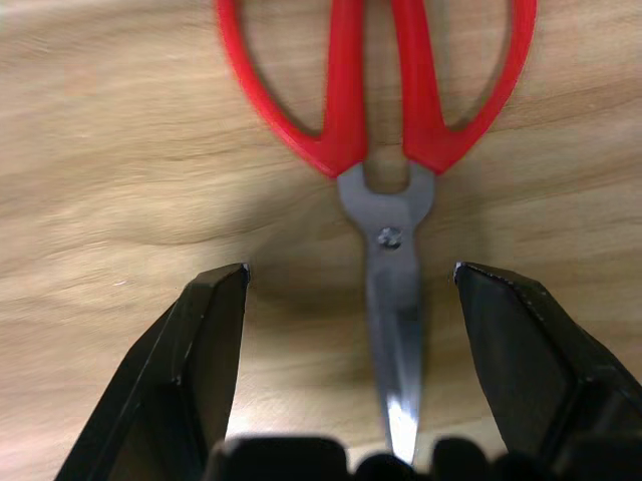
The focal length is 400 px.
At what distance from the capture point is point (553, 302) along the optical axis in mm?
75

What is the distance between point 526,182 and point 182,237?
9.6cm

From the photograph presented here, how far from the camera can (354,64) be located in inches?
4.24

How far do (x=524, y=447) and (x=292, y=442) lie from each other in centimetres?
4.6

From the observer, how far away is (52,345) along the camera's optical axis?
10.6 cm

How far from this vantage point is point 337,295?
0.106 metres

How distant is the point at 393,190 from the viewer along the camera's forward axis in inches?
4.22

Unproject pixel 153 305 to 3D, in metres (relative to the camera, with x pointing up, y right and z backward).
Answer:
(-0.017, -0.045, -0.106)

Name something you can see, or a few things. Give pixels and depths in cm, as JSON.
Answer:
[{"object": "light wood table", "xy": [101, 180], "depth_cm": 10.8}]

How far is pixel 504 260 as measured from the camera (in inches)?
4.23

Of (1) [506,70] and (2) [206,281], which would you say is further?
(1) [506,70]

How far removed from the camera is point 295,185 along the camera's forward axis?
4.24 inches

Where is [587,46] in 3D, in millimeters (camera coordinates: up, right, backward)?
(57, 77, -113)

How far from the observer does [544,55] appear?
4.42 inches

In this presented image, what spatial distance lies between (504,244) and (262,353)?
72mm

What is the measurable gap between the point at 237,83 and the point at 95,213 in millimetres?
53
